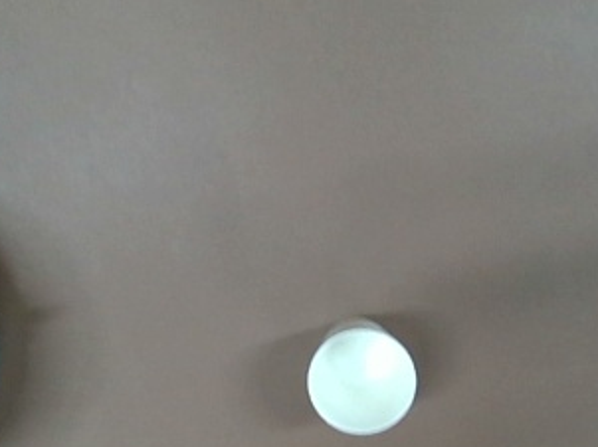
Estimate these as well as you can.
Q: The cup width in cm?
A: 7.7 cm
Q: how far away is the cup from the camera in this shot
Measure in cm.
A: 53.8 cm
